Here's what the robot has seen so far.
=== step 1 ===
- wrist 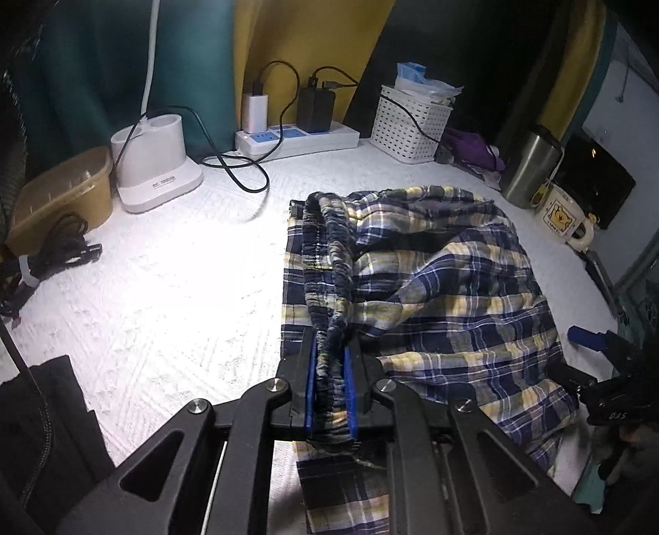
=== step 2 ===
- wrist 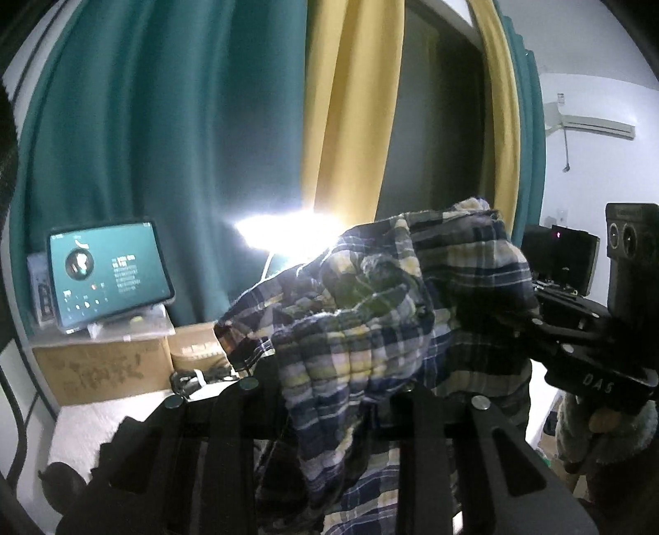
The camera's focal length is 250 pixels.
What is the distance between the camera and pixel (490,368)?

122 mm

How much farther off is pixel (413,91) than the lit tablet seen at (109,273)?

346 mm

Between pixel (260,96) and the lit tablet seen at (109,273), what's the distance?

418 mm

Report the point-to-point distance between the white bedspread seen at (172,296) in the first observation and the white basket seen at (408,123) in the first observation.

384 mm

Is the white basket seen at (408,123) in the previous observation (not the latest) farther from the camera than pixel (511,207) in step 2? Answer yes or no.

no

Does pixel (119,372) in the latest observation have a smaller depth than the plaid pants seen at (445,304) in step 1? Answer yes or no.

no

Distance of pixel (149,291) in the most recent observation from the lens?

363 mm

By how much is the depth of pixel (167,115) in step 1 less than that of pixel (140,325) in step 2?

104 mm

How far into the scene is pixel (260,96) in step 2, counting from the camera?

383 mm

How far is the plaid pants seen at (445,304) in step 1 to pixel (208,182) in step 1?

267 mm

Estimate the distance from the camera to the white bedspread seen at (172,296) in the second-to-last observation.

157 mm

